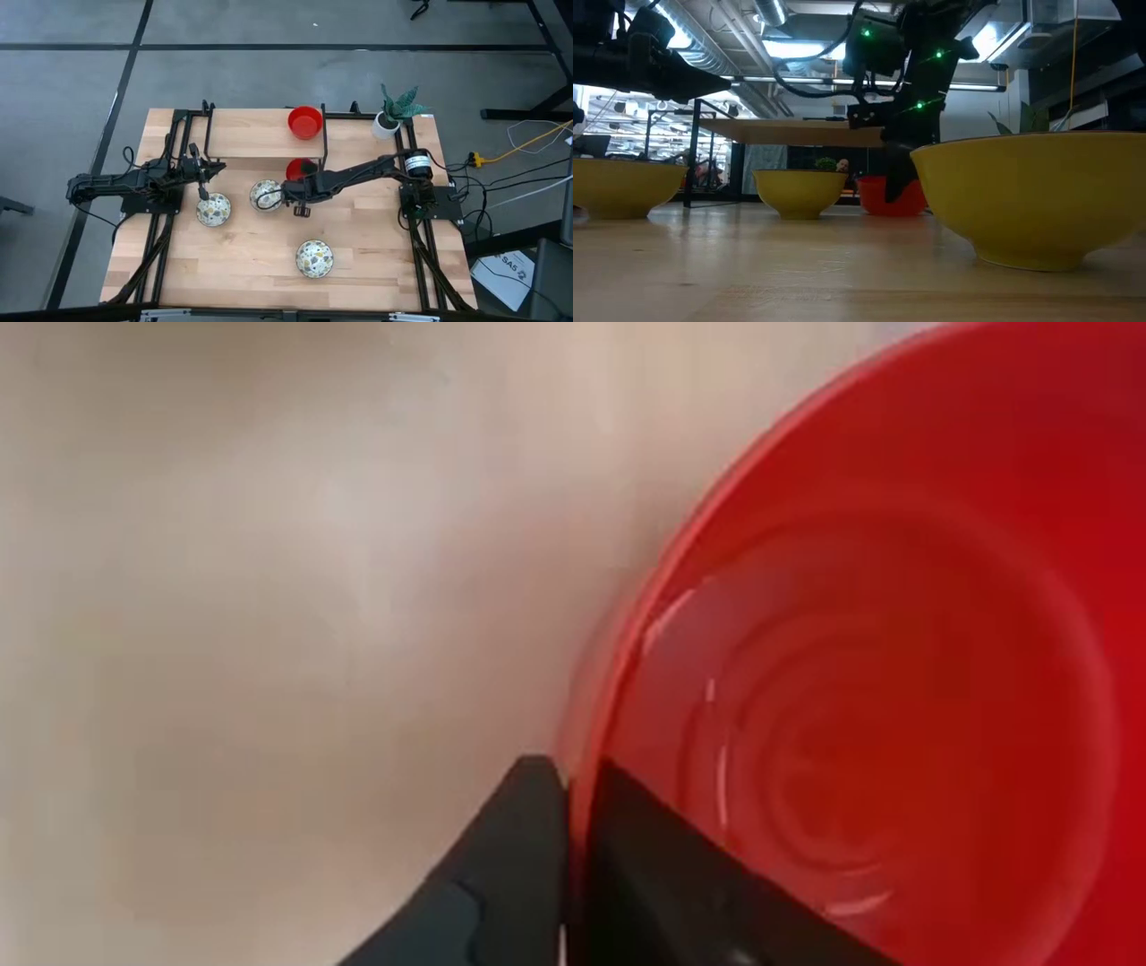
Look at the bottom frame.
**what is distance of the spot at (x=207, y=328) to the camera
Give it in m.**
about 0.117 m

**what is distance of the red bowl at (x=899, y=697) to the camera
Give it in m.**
about 0.154 m

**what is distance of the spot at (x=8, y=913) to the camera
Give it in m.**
about 0.107 m

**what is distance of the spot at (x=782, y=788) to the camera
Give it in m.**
about 0.148 m

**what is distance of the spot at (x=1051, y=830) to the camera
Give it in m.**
about 0.163 m

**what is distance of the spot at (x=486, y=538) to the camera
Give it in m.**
about 0.134 m

